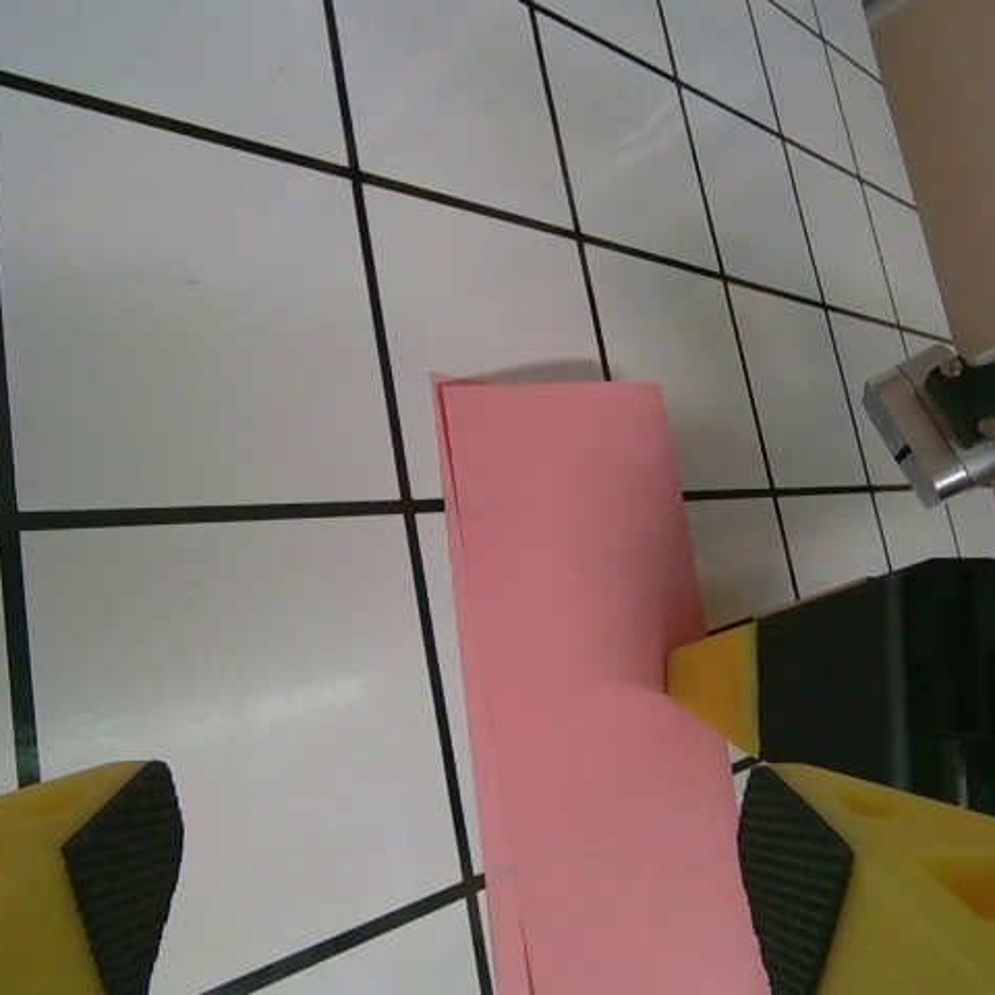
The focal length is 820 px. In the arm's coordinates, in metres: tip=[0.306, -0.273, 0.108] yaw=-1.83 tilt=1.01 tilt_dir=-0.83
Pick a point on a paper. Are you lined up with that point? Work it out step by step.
Paper: at (587, 685)
Going straight down, the gripper lands at: (141, 791)
Gap right in the picture ≈ 0.132 m
Gap up in the picture ≈ 0.032 m
Picture right, in the arm's axes = (cos(yaw), sin(yaw)) = (cos(-1.83), sin(-1.83)) = (-0.256, -0.967)
Picture up, in the arm's axes = (-sin(yaw), cos(yaw)) = (0.967, -0.256)
Move = gap right × picture right + gap up × picture up = 0.132 × (-0.256, -0.967) + 0.032 × (0.967, -0.256) = (-0.003, -0.136) m
Target = tip + move = (0.306, -0.273) + (-0.003, -0.136) = (0.303, -0.409) m
Distance to move = √((-0.003)² + (-0.136)²) = 0.136 m
Lined up (within 0.02 m)? 0.136 ≥ 0.02, so no
